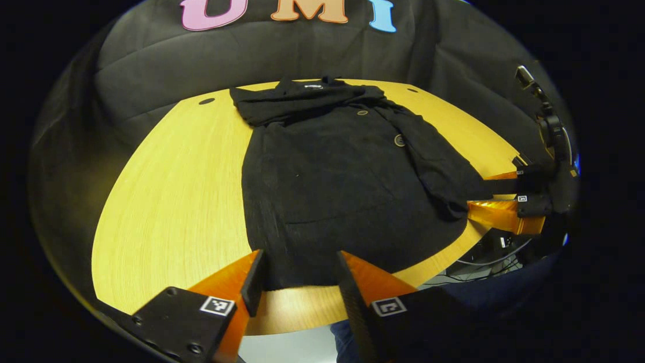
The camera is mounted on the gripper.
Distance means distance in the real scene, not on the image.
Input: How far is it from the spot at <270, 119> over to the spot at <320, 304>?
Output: It's about 11.2 inches.
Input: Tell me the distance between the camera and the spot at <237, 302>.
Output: Estimated at 2.5 inches.
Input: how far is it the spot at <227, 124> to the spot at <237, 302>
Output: They're about 12.8 inches apart.
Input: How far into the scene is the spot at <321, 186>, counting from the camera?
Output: The spot at <321, 186> sits about 7.4 inches away.
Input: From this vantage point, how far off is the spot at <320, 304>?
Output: The depth is 4.2 inches.
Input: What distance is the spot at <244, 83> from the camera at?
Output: Maybe 22.1 inches.
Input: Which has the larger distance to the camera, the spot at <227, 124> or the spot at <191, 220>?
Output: That's the spot at <227, 124>.
